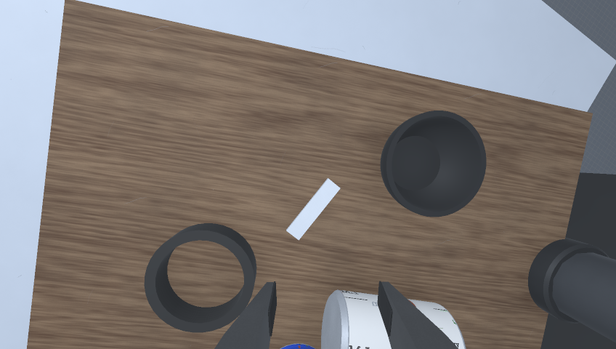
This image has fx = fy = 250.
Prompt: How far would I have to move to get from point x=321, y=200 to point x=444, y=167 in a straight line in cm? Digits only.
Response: 13.2

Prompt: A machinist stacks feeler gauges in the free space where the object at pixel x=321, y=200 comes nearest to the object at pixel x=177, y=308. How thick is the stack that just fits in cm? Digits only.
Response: 3.9

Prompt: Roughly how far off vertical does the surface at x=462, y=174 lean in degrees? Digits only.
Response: 17

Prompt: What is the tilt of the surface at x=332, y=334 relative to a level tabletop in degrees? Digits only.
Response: 90

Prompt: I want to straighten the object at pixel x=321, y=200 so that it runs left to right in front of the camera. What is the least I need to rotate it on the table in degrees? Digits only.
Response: 51

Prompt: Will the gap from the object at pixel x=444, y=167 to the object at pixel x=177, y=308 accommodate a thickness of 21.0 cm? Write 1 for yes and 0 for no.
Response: 0

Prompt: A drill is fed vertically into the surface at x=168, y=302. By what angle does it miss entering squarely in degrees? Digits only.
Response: 90

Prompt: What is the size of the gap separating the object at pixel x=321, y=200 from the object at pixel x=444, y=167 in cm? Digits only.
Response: 4.1

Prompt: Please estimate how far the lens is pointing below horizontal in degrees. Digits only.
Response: 82

